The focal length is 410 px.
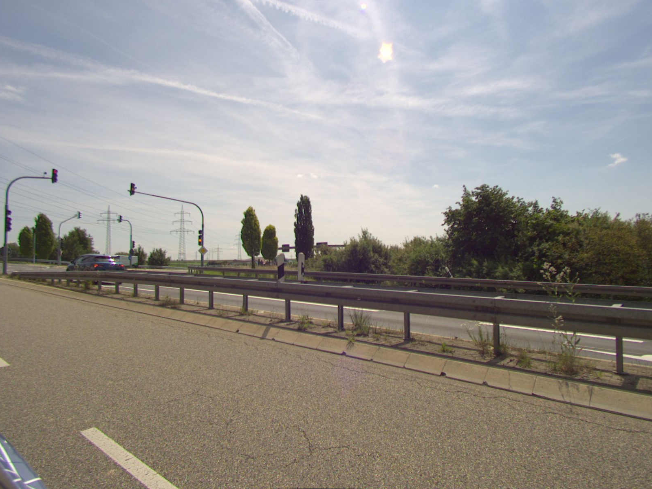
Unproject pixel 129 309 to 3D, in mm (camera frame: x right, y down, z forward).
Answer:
(-5029, 1616, 10354)

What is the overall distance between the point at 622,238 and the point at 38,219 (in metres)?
89.5

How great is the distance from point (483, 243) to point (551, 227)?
123 inches

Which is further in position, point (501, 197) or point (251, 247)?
point (251, 247)

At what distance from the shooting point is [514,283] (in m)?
16.6

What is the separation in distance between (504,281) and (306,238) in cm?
4304

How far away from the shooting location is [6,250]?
23.7m

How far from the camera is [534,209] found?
21.5m

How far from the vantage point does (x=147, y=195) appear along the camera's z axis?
30.9 metres

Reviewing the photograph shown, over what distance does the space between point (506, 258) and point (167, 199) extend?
2494 centimetres

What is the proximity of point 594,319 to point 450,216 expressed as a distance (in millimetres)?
18092

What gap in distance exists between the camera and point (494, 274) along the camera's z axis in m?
18.8

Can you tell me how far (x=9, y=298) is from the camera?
13008 mm

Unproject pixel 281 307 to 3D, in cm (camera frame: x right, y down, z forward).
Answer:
(-132, 181, 1200)

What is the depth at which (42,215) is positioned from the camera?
251 feet

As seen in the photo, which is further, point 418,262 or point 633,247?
point 418,262

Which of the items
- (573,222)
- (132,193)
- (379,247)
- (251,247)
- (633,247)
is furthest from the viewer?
(251,247)

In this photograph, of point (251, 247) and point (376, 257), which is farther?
point (251, 247)

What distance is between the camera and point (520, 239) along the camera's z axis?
19.2 meters

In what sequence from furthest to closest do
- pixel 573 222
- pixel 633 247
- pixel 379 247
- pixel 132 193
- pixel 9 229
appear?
pixel 379 247, pixel 132 193, pixel 9 229, pixel 573 222, pixel 633 247

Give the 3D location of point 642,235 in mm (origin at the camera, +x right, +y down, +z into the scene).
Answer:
(12356, -334, 15979)

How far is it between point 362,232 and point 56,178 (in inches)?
920

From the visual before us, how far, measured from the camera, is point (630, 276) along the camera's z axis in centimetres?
1752
